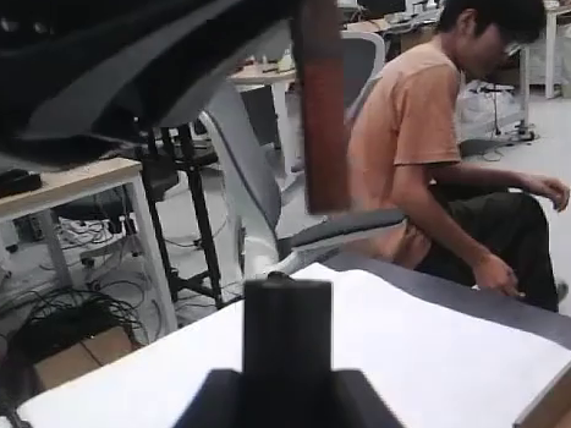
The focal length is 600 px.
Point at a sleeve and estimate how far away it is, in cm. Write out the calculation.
Position in the image: (424, 99)
Endpoints: (425, 70), (428, 163)
Span in pixels = sqrt((428 - 425)**2 + (163 - 70)**2) = 93 px
Actual span ~ 22.8 cm
Depth = focal length * actual span / span in pixels = 600 * 22.8 / 93 = 147.1 cm
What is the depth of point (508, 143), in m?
4.352
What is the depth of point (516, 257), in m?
1.632
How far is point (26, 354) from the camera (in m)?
2.028
